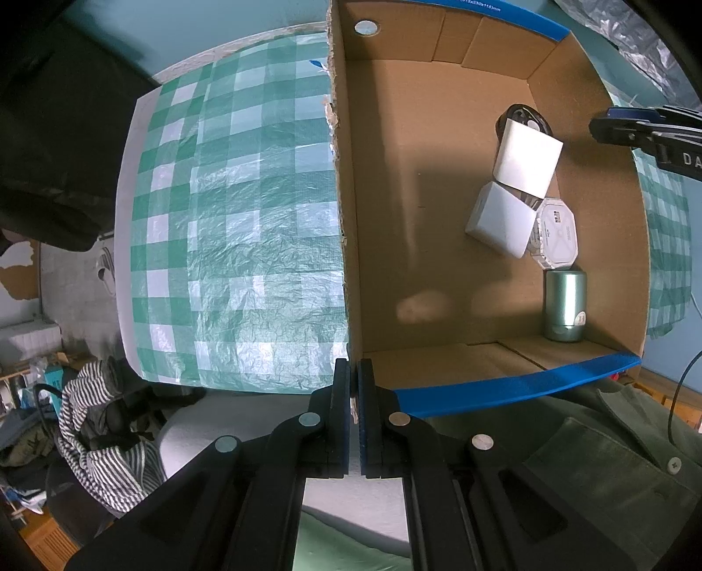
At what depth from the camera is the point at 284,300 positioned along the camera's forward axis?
22.6 centimetres

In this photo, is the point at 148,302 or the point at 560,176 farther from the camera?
the point at 148,302

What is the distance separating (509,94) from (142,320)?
1.581 feet

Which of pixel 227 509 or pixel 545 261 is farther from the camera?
pixel 545 261

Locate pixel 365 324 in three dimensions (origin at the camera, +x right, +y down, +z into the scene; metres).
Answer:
(0.013, 0.025, 0.221)

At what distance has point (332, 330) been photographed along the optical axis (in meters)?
0.227

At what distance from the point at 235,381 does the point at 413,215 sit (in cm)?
22.4

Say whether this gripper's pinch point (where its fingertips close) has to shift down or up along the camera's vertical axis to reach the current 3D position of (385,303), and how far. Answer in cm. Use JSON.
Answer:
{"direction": "up", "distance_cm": 2.7}

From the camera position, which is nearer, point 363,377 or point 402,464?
point 402,464

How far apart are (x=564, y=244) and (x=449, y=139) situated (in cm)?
14.5

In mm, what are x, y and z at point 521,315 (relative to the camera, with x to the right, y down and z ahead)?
(159, 19, 213)

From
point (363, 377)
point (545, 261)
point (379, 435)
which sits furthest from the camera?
point (545, 261)

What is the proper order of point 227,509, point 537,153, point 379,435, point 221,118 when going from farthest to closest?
point 221,118 > point 537,153 > point 379,435 > point 227,509

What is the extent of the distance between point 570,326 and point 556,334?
16mm

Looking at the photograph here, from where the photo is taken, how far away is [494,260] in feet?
0.693

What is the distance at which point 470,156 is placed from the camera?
8.07 inches

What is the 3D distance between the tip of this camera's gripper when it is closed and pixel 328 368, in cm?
10.5

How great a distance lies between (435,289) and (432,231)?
49 millimetres

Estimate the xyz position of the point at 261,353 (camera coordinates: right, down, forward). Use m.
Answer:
(-0.081, 0.053, 0.231)

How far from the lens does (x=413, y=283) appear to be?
0.713 feet

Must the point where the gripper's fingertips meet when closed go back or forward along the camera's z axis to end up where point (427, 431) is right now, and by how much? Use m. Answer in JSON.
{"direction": "back", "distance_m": 0.059}

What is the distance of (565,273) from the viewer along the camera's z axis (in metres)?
0.176

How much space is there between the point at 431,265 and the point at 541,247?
0.343ft

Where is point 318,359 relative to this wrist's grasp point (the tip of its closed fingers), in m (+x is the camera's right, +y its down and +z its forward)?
(-0.027, 0.022, 0.099)

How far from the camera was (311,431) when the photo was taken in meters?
0.072

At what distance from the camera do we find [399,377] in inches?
6.37

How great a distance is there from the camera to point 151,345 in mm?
238
